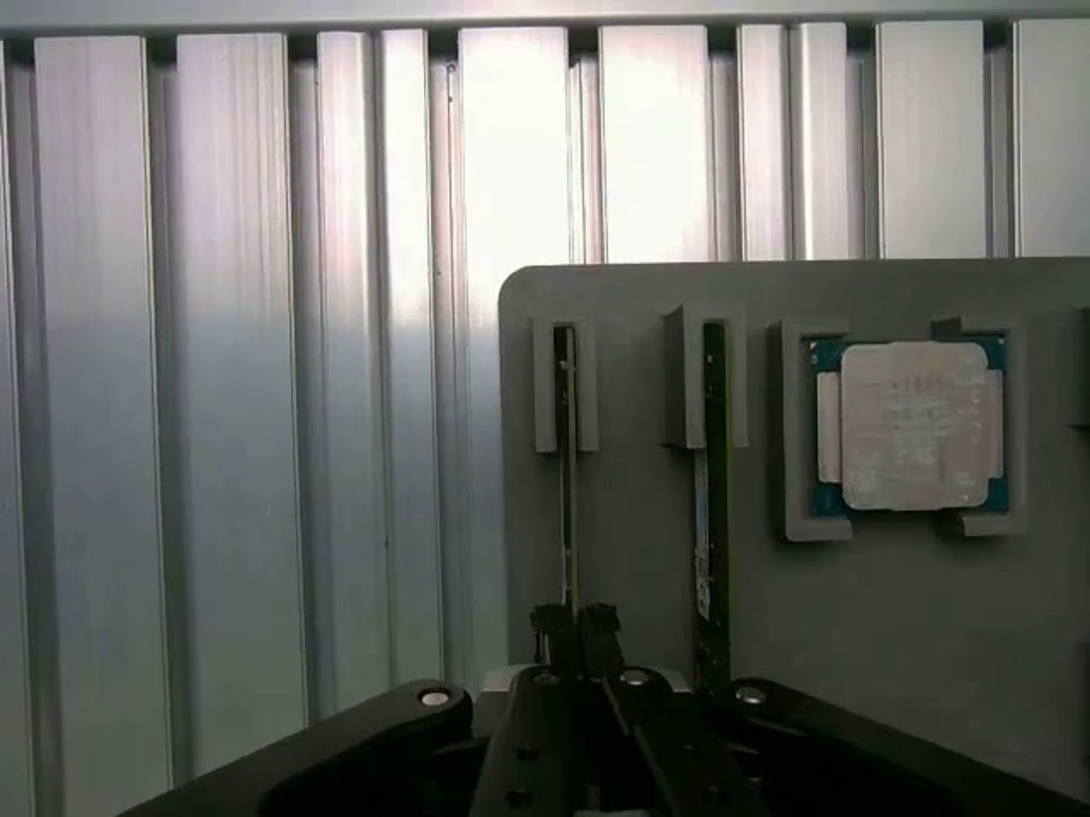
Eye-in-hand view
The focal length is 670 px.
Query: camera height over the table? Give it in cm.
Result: Approx. 19.0 centimetres
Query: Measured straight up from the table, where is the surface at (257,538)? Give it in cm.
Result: Approx. 0.0 centimetres
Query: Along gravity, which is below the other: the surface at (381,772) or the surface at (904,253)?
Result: The surface at (904,253)
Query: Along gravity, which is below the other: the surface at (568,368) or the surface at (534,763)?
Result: The surface at (568,368)
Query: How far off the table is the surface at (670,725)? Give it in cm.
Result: Approx. 9.9 centimetres
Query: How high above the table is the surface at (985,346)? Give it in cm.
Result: Approx. 1.8 centimetres
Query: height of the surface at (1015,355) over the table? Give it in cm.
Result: Approx. 1.9 centimetres
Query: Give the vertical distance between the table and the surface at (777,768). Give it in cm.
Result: Approx. 9.6 centimetres
